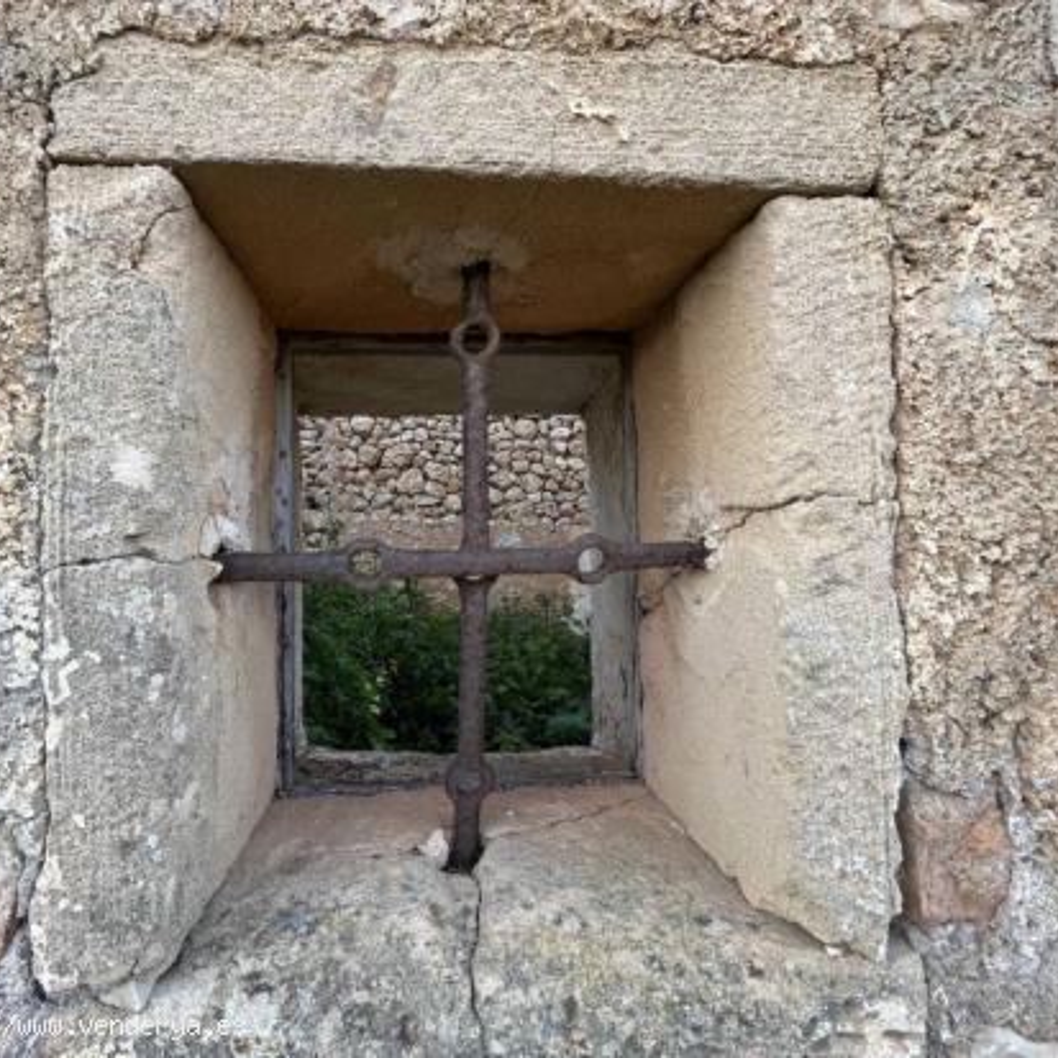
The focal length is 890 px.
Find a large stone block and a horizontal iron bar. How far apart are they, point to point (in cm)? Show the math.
Large stone block: pixel (147, 577), depth ≈ 75.6 cm
Horizontal iron bar: pixel (459, 562), depth ≈ 90.5 cm
Gap in the image plane ≈ 26.4 cm
Depth gap = 90.5 - 75.6 = 14.9 cm
Straight-line distance = √(gap in the image plane² + depth gap²) = √(26.4² + 14.9²) = 30.3 cm
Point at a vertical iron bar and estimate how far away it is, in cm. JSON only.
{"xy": [472, 539], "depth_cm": 93.0}
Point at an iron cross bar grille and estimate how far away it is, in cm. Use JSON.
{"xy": [464, 569], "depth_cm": 90.2}
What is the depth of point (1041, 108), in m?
0.804
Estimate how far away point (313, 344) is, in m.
1.143
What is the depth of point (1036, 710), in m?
0.803
